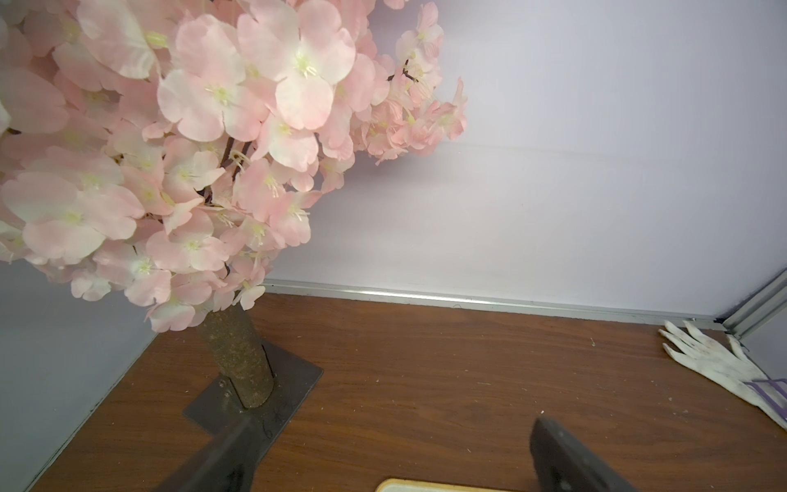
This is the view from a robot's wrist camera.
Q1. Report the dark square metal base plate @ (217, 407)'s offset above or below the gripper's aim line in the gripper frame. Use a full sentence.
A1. For the arm to point straight at the dark square metal base plate @ (217, 407), its up/down shift in the end effector's frame is 26.0 cm down.

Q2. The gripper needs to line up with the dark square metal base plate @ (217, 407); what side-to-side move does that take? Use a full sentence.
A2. The side offset from the fingertips to the dark square metal base plate @ (217, 407) works out to 24.7 cm to the left.

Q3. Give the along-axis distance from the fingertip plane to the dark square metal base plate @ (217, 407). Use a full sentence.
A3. The along-axis distance from the fingertips to the dark square metal base plate @ (217, 407) works out to 19.6 cm.

